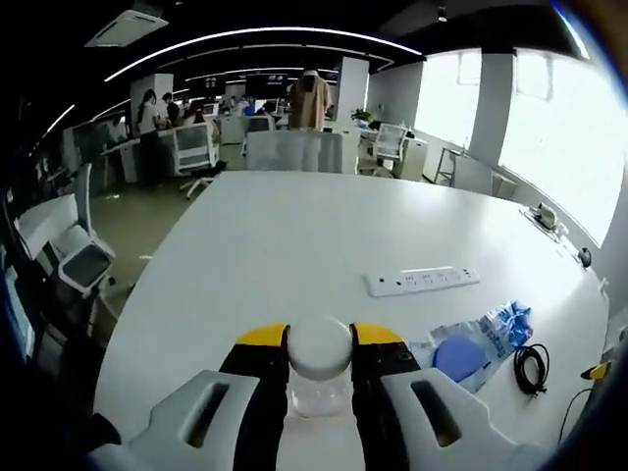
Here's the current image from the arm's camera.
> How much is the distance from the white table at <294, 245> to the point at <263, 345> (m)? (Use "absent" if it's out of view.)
0.344 metres
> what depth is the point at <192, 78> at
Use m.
2.232 metres
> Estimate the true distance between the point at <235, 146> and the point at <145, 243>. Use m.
3.617 metres
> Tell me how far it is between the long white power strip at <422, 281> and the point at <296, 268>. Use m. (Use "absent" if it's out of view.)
0.244 metres
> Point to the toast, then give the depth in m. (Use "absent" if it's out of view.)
absent
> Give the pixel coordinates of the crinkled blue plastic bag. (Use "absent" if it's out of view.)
<478, 339>
